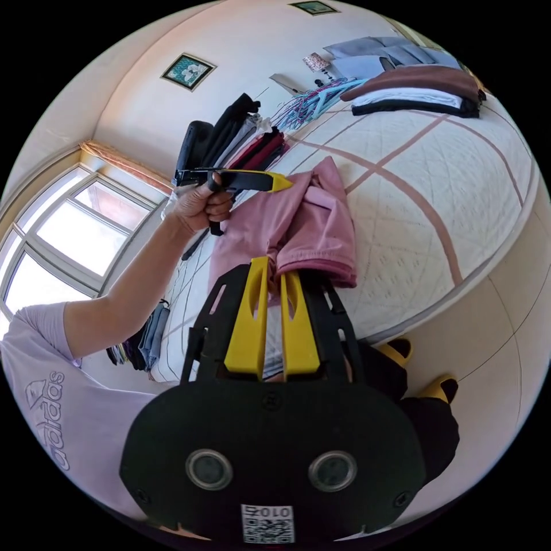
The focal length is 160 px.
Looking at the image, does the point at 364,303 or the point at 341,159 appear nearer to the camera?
the point at 364,303

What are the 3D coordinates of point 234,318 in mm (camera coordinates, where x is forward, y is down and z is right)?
(78, 18, -21)

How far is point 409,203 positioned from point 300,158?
26.3 cm

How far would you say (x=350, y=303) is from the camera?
140mm

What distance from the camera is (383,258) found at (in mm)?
117

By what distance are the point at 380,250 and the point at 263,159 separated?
1.444ft

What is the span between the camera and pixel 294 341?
6.9 centimetres

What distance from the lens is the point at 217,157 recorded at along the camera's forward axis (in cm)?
35.9

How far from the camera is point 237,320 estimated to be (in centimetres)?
7.7

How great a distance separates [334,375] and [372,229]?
12.3 cm

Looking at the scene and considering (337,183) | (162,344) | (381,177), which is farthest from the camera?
(162,344)

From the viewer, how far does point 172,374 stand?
1.352 feet

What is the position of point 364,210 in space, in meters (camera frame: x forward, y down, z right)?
(0.131, -0.068, 0.083)

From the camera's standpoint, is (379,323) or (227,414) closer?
(227,414)

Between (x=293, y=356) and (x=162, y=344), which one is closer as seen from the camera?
(x=293, y=356)

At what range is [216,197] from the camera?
206 mm

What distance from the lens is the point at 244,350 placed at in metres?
0.07

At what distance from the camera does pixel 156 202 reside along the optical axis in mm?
1434

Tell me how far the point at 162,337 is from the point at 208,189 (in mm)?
575

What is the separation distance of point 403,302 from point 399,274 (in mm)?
29

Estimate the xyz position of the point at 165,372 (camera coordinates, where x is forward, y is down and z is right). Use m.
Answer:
(0.441, 0.324, -0.395)

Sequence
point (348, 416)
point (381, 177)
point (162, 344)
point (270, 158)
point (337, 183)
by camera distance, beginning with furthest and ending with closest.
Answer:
point (162, 344)
point (270, 158)
point (337, 183)
point (381, 177)
point (348, 416)

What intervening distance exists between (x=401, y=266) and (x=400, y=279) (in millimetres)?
12
